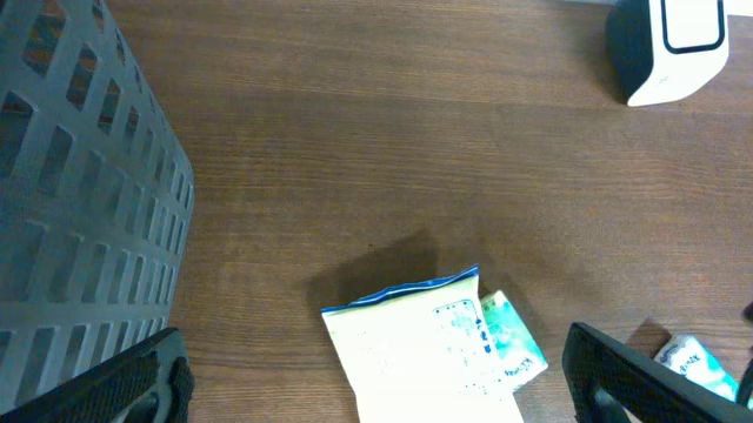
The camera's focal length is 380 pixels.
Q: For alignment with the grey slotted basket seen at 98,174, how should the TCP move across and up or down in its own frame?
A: 5.4 inches to the left, 0.3 inches up
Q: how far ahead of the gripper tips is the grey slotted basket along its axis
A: 4.1 inches
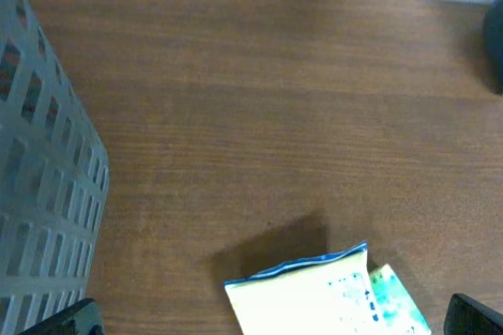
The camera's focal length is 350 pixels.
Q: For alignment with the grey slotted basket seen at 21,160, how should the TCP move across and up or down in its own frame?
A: 5.4 inches to the left, 0.3 inches up
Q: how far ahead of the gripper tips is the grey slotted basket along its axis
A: 4.1 inches
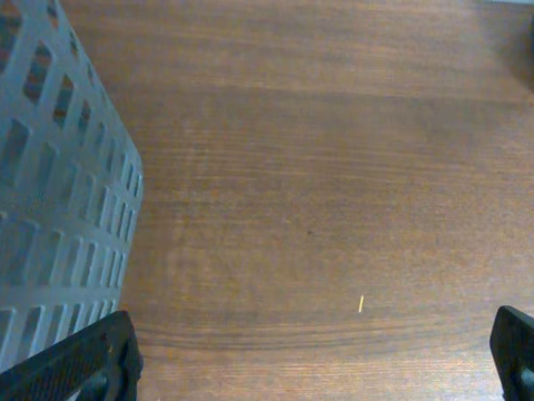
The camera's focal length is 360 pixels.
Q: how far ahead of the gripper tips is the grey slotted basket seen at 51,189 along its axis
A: 4.0 inches
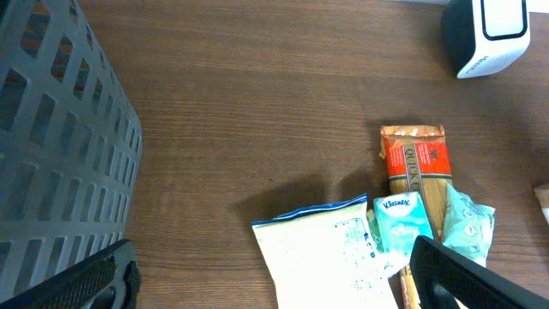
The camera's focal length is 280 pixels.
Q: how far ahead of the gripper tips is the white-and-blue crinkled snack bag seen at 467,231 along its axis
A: 6.7 inches
